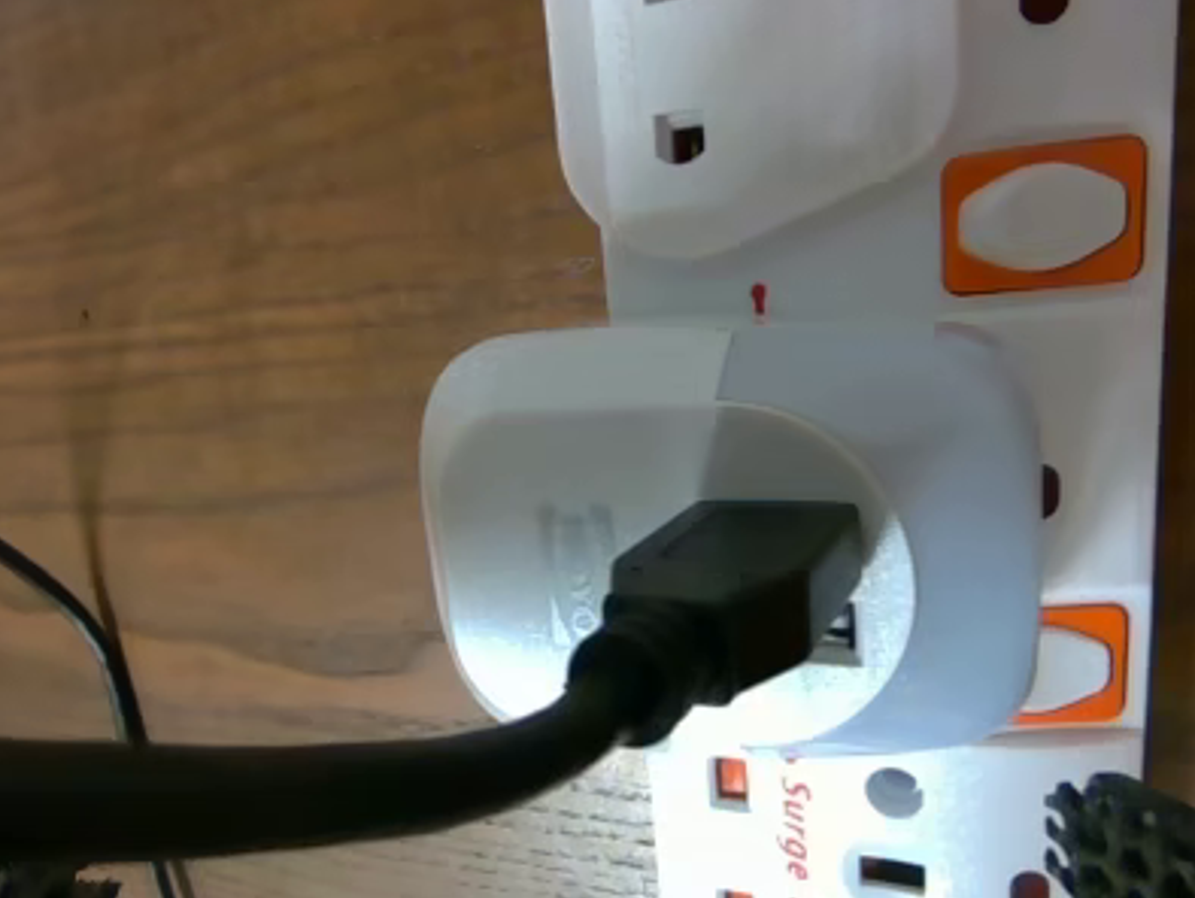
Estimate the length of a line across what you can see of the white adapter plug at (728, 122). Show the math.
Actual size ≈ 4.5 cm
Endpoints: (559, 122), (944, 122)
Size in pixels = 944 − 559 = 385 px
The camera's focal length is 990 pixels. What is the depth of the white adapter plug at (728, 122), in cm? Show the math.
Depth = focal length × actual size / size in pixels = 990 × 4.5 / 385 = 11.6 cm
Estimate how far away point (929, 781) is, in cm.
12.8
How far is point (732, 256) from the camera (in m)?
0.122
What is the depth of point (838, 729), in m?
0.097
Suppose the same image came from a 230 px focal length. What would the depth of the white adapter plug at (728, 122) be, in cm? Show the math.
Depth = focal length × actual size / size in pixels = 230 × 4.5 / 385 = 2.7 cm
